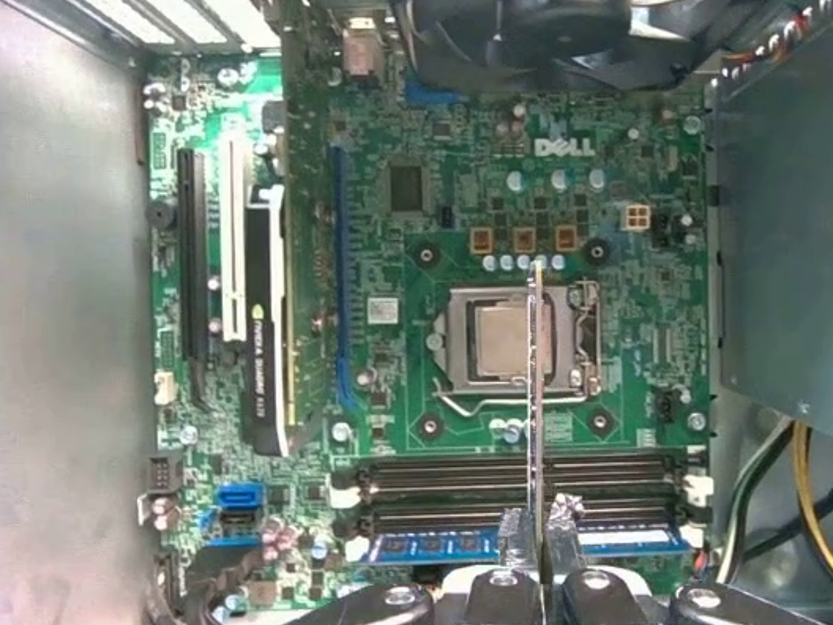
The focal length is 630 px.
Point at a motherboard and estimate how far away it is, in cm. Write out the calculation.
Location: (354, 218)
Opposite edges: (153, 306), (705, 306)
Size in the image = 705 - 153 = 552 px
True size ~ 24.3 cm
Distance = focal length * true size / size in the image = 630 * 24.3 / 552 = 27.7 cm
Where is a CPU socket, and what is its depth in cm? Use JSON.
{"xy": [485, 321], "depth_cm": 27.0}
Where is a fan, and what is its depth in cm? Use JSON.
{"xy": [575, 3], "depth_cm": 16.0}
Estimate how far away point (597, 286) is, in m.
0.273
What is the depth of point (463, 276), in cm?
27.5
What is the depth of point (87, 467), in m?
0.230
